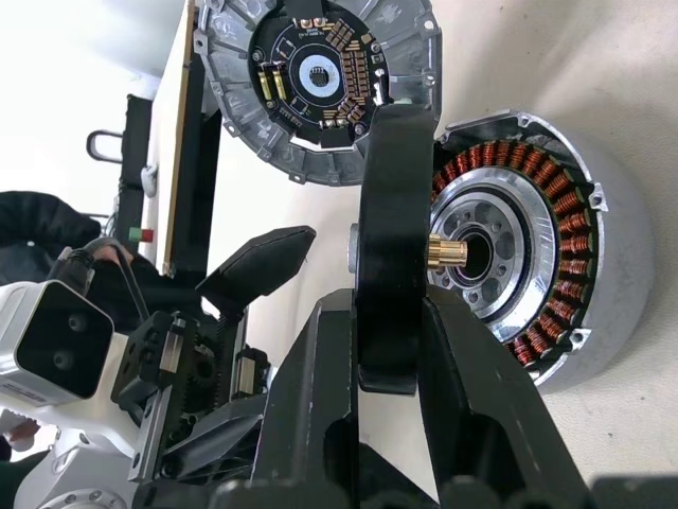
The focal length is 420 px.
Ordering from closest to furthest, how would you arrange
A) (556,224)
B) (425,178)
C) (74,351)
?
(425,178)
(556,224)
(74,351)

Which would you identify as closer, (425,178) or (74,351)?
(425,178)

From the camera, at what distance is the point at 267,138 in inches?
6.96

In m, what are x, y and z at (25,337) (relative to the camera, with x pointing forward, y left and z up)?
(0.156, 0.116, -0.031)

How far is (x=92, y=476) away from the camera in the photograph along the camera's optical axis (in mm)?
203

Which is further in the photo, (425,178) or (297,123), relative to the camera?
(297,123)

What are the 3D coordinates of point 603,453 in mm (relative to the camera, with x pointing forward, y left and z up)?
(124, -80, -59)

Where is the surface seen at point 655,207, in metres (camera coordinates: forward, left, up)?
(0.119, -0.092, 0.014)

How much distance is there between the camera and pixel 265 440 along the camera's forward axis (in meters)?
0.059

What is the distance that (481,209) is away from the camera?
0.144 meters

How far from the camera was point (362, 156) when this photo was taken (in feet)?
0.551

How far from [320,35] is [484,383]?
129 millimetres

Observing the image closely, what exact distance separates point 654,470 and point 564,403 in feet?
0.092

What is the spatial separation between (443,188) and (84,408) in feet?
0.557

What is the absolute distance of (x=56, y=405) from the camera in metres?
0.168

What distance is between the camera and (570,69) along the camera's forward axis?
144mm

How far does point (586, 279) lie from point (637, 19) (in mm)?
83

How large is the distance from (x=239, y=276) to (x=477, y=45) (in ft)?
0.504

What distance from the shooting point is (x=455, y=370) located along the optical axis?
66mm

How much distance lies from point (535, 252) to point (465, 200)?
0.033 m

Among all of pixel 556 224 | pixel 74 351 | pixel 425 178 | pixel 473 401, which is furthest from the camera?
pixel 74 351

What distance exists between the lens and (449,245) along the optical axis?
0.111 meters
